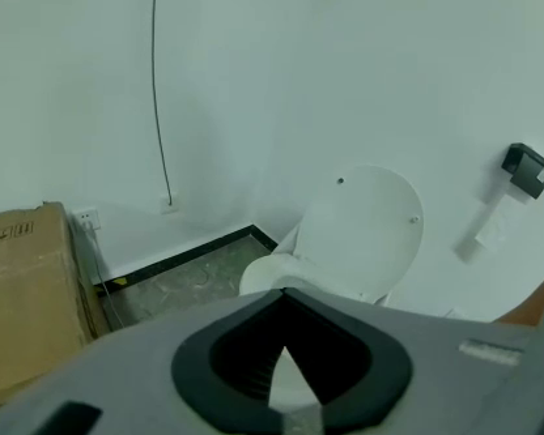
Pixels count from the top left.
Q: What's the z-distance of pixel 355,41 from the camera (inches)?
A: 24.0 inches
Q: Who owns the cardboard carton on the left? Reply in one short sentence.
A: I can't tell from the photo who owns the carton.
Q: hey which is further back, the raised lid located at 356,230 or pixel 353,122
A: pixel 353,122
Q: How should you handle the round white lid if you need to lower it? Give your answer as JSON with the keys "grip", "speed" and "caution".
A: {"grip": "hold it lightly near the outer edge", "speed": "slow", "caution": "guide it all the way down so it does not slam"}
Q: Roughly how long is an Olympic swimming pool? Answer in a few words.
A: 50 metres long
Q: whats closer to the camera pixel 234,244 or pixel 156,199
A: pixel 156,199
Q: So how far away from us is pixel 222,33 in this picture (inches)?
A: 20.0 inches
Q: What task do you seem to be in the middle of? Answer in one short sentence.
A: I seem to be doing a bathroom chore around the toilet, though the exact step isn't clear.
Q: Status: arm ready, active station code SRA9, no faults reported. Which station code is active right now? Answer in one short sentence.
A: The active station code is SRA9.
